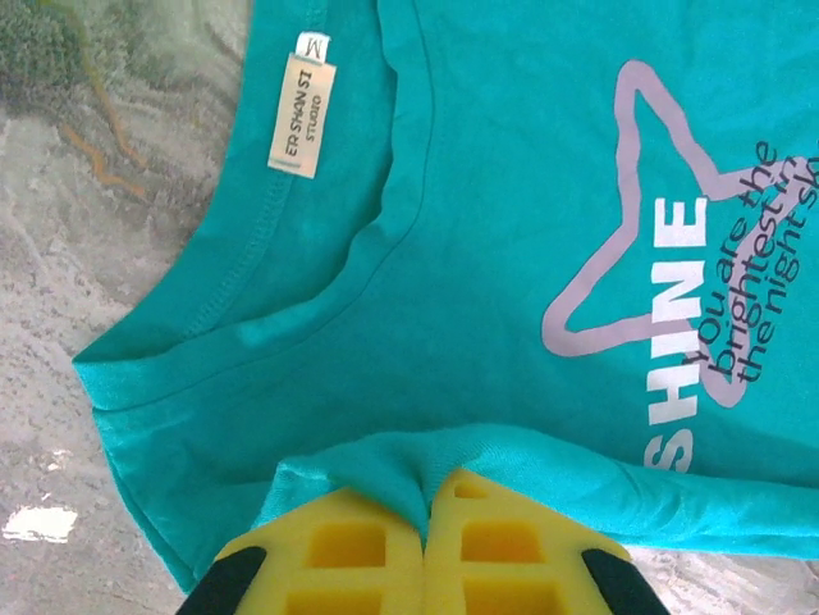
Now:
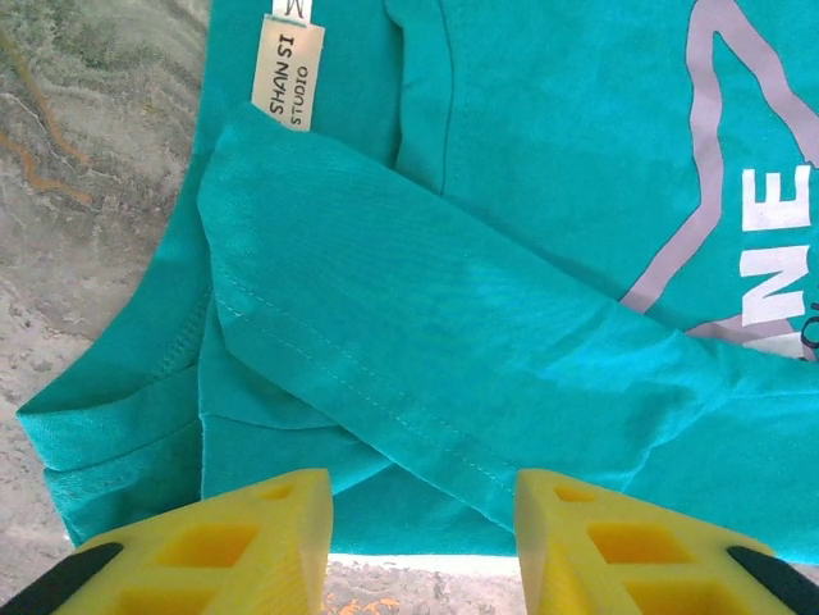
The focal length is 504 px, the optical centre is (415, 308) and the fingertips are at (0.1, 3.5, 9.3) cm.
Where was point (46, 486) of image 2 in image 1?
[94, 426]
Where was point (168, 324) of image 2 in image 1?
[198, 294]
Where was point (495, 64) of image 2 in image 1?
[467, 104]
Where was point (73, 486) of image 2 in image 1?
[119, 423]
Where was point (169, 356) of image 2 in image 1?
[197, 320]
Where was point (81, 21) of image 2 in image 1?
[147, 52]
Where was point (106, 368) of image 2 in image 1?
[145, 328]
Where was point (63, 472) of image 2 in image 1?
[110, 411]
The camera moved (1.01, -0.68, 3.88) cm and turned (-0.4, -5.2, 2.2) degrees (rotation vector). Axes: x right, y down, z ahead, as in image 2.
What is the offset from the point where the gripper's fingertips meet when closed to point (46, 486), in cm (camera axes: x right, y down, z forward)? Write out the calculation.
Match in image 1: (94, 426)
Lens distortion: small
Corrected for the turn = (94, 426) rotated by (0.4, 5.2, -2.2) degrees = (160, 427)
Shift in x = 160 - 46 = 114 px
Pixels from centre = 160 - 415 = -255 px
Depth = (focal length * move right - pixels from centre * move ahead) / shift = (504 * 1.01 - (-255) * 3.88) / 114 = (509.04 - (-989.4)) / 114 = 1498.44 / 114 = 13.1 cm
Right of the camera = (x - centre x) * depth / focal length = (46 - 415) * 13.1 / 504 = -9.6 cm
Down from the camera = (y - centre y) * depth / focal length = (486 - 308) * 13.1 / 504 = 4.6 cm
Offset = (right, down, depth) - fingertips = (-9.6, 4.6, 13.1) - (0.1, 3.5, 9.3) = (-9.7, 1.1, 3.8) cm
Between the fingers? no
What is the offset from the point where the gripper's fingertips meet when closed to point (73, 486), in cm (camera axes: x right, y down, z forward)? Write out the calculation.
Match in image 1: (119, 423)
Lens distortion: small
Corrected for the turn = (119, 423) rotated by (0.4, 5.2, -2.2) degrees = (182, 424)
Shift in x = 182 - 73 = 109 px
Pixels from centre = 182 - 415 = -233 px
Depth = (focal length * move right - pixels from centre * move ahead) / shift = (504 * 1.01 - (-233) * 3.88) / 109 = (509.04 - (-904.04)) / 109 = 1413.08 / 109 = 13.0 cm
Right of the camera ≈ -9.0 cm
Down from the camera ≈ 4.6 cm
Offset = (right, down, depth) - fingertips = (-9.0, 4.6, 13.0) - (0.1, 3.5, 9.3) = (-9.1, 1.1, 3.7) cm
Between the fingers? no
